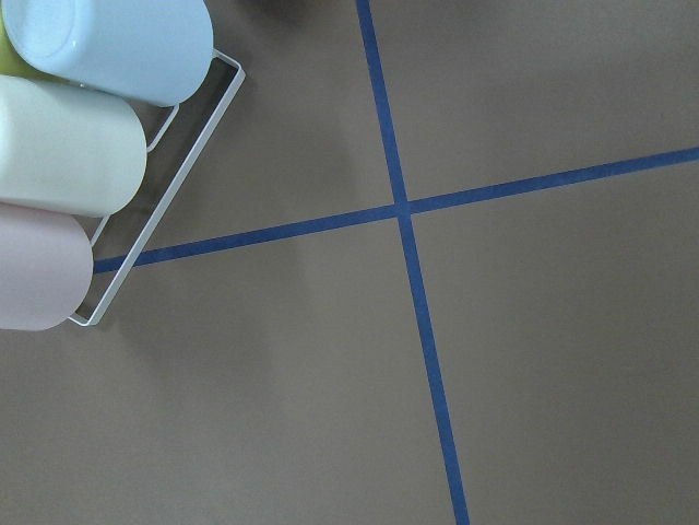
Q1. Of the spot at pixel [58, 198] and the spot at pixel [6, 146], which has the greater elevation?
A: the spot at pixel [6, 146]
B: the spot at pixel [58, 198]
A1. A

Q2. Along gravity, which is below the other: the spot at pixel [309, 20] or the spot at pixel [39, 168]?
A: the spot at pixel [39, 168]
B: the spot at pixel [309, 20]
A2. B

